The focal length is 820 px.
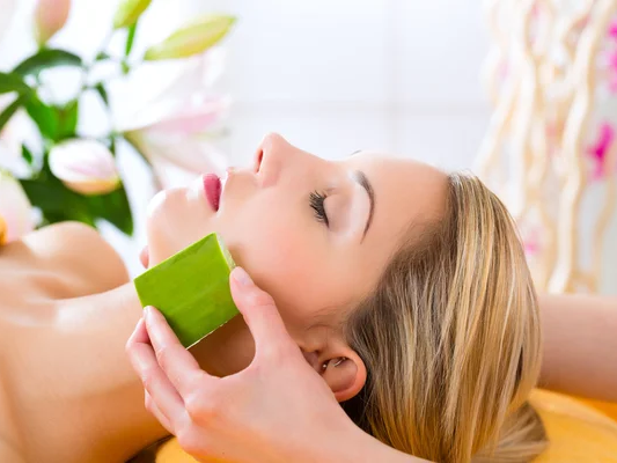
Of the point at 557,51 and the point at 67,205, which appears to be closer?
the point at 67,205

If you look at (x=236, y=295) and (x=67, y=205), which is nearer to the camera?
(x=236, y=295)

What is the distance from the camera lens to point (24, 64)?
4.61 ft

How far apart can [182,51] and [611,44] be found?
4.50 ft

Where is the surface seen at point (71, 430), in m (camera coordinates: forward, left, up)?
(1.10, 0.32, -0.27)

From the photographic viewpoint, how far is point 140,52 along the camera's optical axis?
94.9 inches

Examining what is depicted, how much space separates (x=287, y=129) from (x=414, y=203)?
1.51m

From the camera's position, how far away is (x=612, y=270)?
8.77 ft

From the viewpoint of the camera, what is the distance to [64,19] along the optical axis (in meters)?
1.31

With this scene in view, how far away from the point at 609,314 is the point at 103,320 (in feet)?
2.78

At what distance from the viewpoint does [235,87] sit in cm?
251

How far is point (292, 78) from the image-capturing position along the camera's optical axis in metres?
2.52

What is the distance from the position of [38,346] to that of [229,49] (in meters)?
1.54

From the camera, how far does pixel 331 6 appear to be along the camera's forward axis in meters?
2.50

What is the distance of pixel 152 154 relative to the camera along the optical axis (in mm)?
1442

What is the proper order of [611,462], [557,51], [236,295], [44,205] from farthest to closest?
[557,51]
[44,205]
[611,462]
[236,295]

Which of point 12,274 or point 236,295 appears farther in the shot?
point 12,274

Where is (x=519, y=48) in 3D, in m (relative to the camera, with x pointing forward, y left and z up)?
(1.97, -0.50, 0.44)

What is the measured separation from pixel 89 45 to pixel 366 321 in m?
1.49

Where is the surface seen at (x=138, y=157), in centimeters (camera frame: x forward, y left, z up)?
(231, 48, 21)

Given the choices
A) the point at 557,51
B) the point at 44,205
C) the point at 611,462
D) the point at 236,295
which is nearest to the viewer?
the point at 236,295

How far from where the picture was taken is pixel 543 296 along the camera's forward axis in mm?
1435

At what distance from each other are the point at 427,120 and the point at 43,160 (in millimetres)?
1439
